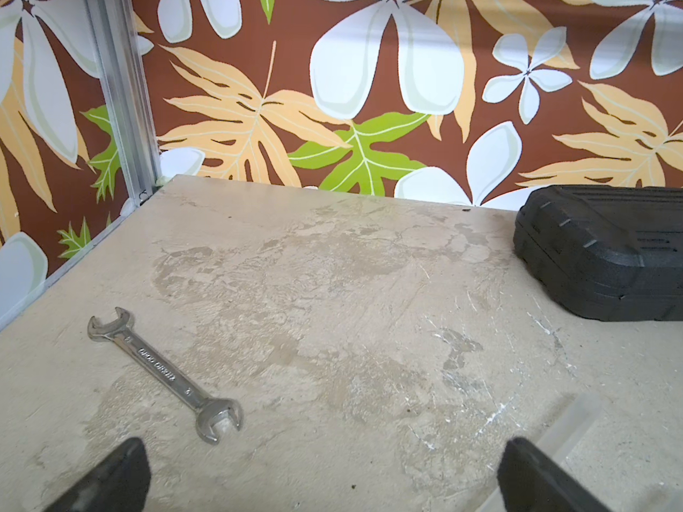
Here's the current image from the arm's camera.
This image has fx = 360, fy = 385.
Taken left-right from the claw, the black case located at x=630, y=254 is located 24.2 cm to the right.
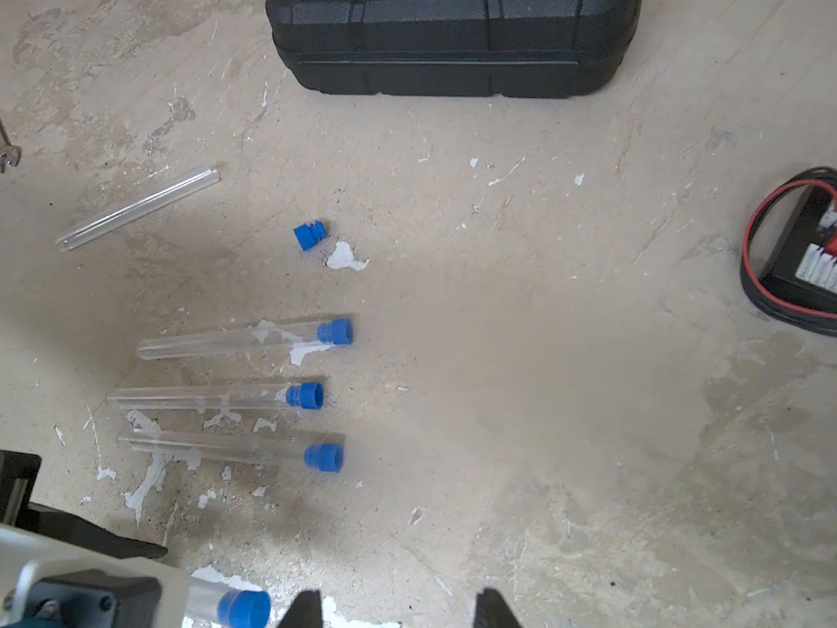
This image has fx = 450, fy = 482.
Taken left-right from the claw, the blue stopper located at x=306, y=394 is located 5.6 cm to the left.
